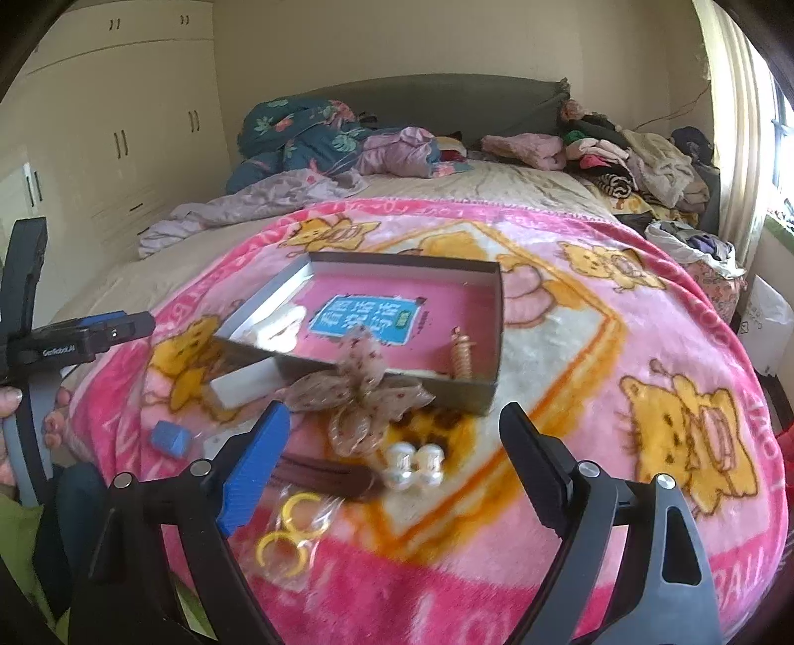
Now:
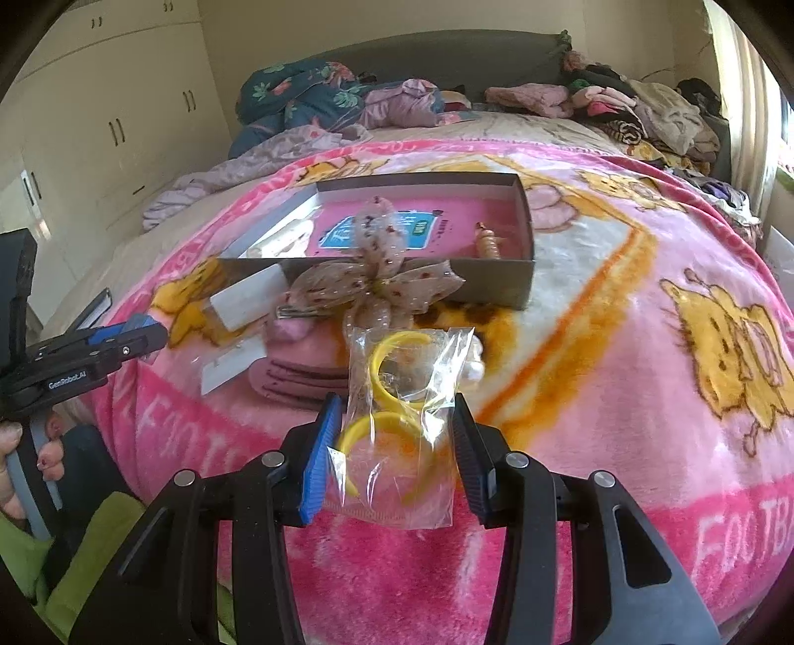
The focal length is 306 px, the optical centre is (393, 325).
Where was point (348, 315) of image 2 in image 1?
[333, 420]
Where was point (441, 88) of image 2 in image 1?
[438, 135]
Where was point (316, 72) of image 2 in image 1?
[318, 111]
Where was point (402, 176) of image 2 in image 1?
[390, 255]
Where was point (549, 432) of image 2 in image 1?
[492, 525]
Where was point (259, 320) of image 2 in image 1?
[255, 403]
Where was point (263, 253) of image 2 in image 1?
[259, 338]
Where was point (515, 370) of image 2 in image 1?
[469, 474]
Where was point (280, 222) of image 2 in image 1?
[273, 297]
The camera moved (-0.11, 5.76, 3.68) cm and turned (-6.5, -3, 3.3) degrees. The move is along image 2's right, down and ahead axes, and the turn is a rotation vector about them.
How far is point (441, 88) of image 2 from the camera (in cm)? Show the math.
Same point in image 1: (438, 135)
Lens distortion: too large to triangulate
Depth: about 150.7 cm
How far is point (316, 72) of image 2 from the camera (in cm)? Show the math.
Same point in image 1: (318, 111)
Lens distortion: too large to triangulate
Depth: about 104.1 cm
